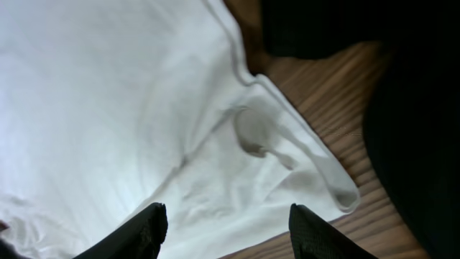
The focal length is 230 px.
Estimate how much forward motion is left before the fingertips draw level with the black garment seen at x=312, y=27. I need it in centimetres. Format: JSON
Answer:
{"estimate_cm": 4.7}
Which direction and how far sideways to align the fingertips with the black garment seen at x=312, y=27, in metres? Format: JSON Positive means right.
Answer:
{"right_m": 0.039}
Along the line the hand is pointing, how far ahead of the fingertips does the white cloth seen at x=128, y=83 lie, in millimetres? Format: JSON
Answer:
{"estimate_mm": 108}
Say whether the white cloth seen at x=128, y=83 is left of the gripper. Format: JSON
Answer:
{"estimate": true}
